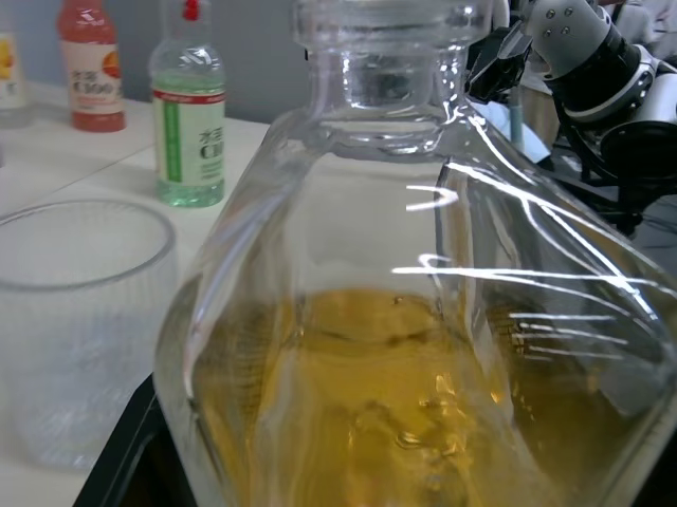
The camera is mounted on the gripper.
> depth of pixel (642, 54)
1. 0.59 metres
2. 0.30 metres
2.
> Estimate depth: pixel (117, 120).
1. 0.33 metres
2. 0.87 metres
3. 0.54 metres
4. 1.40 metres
3.
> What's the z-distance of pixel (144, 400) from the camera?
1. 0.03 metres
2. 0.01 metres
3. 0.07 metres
3.
